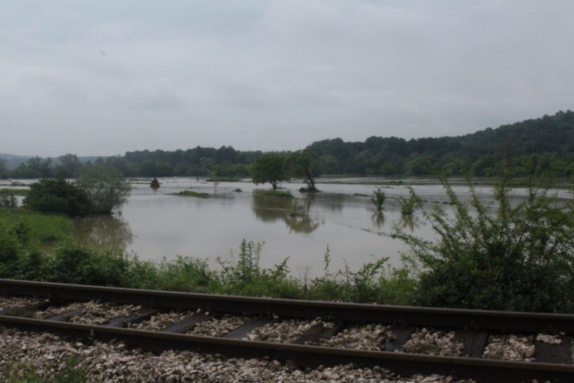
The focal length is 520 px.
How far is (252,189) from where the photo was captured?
6155 cm

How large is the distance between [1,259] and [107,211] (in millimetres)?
23635

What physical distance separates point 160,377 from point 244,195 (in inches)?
1847

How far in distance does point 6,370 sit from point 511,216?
21.1 ft

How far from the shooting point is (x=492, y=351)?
194 inches

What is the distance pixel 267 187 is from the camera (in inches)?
2598

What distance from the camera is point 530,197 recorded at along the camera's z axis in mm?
7669

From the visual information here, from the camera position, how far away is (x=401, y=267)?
12097 mm

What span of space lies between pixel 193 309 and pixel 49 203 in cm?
2607

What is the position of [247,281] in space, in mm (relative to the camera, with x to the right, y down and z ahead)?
(-662, 1501, 8702)

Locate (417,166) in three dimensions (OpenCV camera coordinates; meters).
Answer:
(16.60, -3.22, 66.48)

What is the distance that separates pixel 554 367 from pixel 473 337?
1111mm

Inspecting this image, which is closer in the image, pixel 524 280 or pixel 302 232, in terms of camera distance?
pixel 524 280

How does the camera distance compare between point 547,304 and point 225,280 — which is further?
point 225,280

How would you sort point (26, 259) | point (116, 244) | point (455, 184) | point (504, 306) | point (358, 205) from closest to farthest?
point (504, 306), point (26, 259), point (116, 244), point (358, 205), point (455, 184)

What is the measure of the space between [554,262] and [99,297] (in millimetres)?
6124

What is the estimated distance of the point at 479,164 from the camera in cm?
1578

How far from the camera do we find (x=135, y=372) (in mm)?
4590

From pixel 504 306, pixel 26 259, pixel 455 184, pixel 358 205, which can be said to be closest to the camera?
pixel 504 306

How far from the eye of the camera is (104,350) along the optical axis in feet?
17.0

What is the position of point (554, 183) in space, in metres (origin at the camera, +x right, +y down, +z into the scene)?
(4.14, -0.13, 8.10)

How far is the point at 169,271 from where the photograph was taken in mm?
9689

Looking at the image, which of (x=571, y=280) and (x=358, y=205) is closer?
(x=571, y=280)
